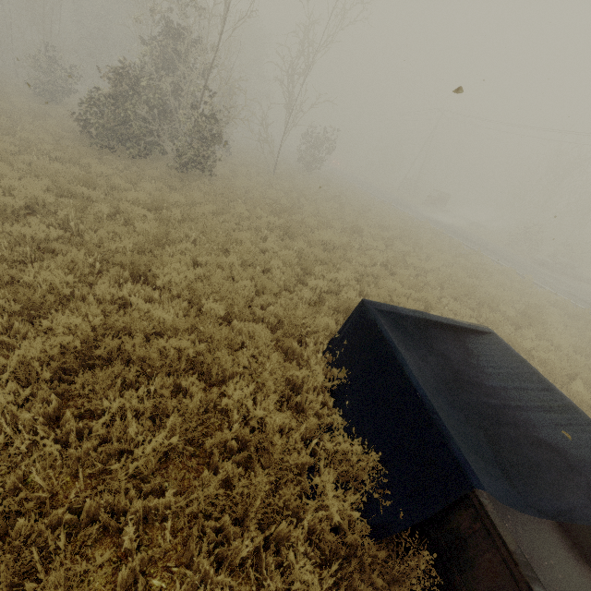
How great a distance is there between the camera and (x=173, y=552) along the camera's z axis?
2.69m

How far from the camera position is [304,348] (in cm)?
546

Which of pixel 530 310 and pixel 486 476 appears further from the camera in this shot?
pixel 530 310

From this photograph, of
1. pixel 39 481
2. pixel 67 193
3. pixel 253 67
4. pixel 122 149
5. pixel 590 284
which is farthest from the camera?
pixel 253 67

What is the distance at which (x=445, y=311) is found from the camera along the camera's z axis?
921 cm

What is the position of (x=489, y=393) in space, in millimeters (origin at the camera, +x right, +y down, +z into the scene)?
(2999, 1517, 4559)

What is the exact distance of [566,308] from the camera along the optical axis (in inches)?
541

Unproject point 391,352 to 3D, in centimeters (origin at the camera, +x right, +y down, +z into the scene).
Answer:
(132, 79, 409)

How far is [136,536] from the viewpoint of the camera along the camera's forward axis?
2.80 meters

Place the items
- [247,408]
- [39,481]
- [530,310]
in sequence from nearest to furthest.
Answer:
[39,481] < [247,408] < [530,310]

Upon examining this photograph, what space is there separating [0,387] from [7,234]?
4.17m

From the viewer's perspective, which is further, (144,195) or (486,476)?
(144,195)

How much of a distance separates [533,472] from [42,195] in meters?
10.5

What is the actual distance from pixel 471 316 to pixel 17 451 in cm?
1115

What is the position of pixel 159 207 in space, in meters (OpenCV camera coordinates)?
(-4.40, -2.85, 9.55)

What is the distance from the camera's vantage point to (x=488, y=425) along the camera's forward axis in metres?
3.98

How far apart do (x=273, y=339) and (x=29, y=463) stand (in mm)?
3599

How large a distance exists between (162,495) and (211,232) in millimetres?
7240

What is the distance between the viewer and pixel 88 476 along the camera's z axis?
3.08m

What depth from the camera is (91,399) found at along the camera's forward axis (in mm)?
3514
